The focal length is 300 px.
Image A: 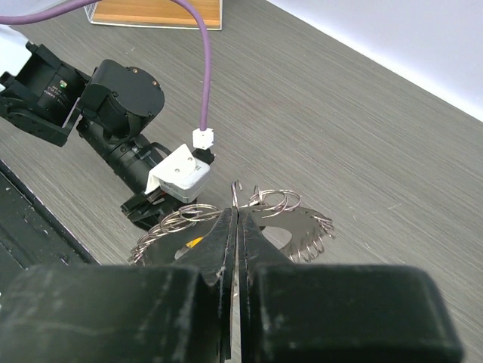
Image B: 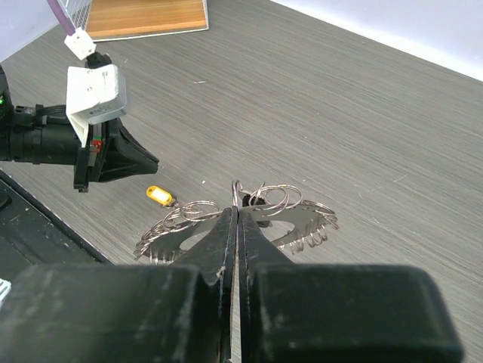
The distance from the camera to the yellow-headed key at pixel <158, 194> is 48 centimetres.
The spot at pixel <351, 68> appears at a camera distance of 64 centimetres.
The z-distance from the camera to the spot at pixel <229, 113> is 58 centimetres.
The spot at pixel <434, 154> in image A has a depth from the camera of 57 centimetres.
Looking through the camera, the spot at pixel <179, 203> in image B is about 49 centimetres away.
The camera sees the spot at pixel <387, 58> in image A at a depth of 69 centimetres.
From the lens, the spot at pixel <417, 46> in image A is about 64 centimetres away.
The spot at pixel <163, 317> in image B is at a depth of 3 centimetres.
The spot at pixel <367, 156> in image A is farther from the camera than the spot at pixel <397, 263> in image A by 10 centimetres.
